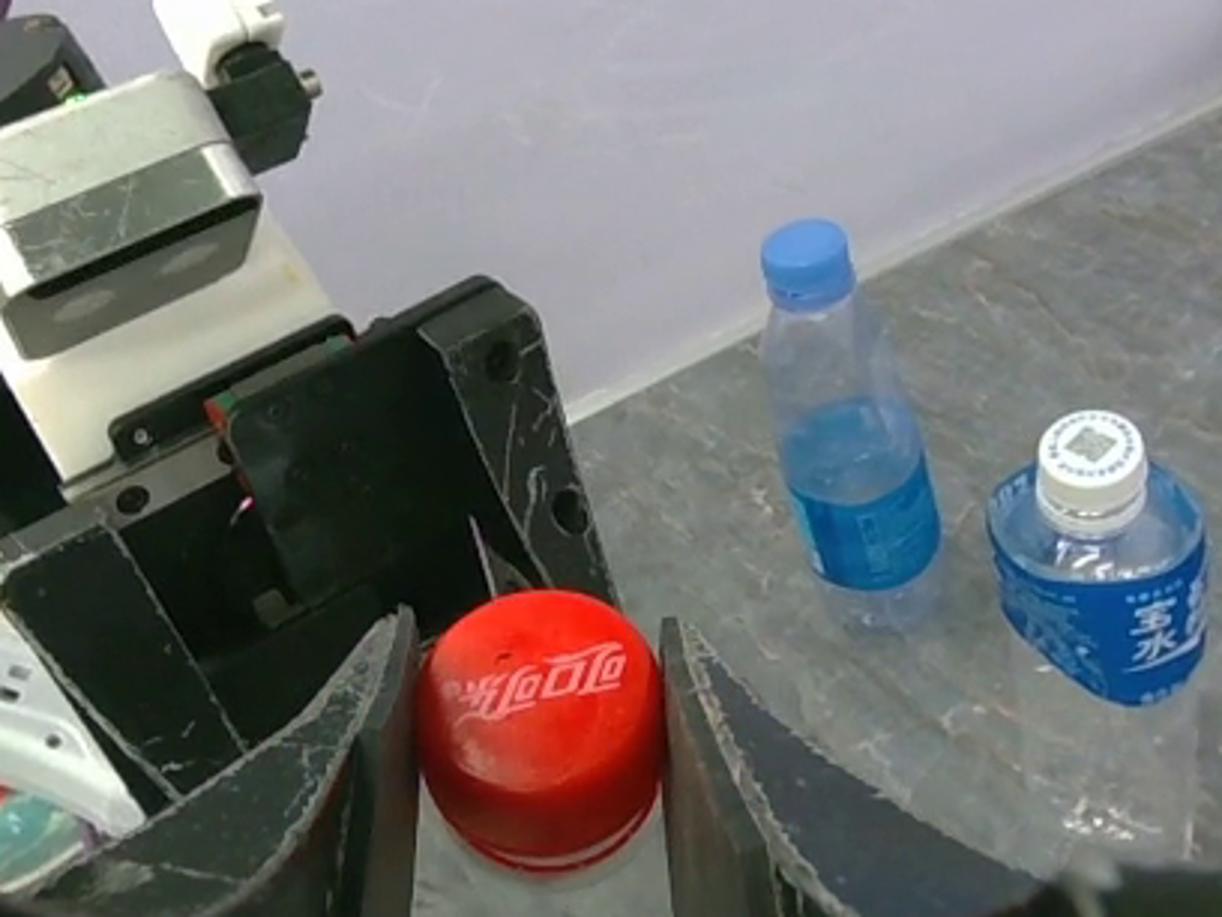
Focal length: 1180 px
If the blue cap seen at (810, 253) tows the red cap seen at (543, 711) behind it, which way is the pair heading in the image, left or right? Right
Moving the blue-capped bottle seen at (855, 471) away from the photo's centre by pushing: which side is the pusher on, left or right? Left
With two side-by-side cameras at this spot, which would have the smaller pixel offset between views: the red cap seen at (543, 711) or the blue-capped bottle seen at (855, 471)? The blue-capped bottle
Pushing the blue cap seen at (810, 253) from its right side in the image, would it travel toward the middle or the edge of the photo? The middle
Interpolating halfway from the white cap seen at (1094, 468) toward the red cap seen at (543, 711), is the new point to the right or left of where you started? Left
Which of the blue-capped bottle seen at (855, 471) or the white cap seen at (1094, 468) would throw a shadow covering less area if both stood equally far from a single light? The white cap
